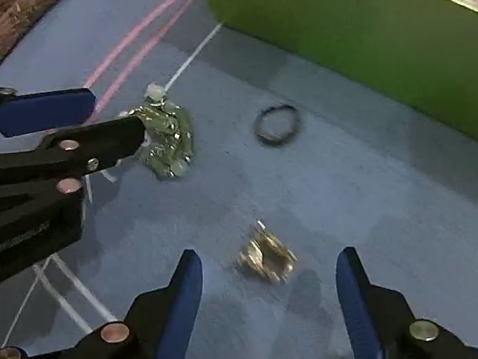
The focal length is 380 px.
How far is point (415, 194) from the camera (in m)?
0.152
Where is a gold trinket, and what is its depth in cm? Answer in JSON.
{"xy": [267, 256], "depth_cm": 14.6}
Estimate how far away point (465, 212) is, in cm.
14.5
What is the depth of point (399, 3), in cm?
11.5
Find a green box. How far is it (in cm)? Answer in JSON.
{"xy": [457, 80], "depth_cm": 13.0}
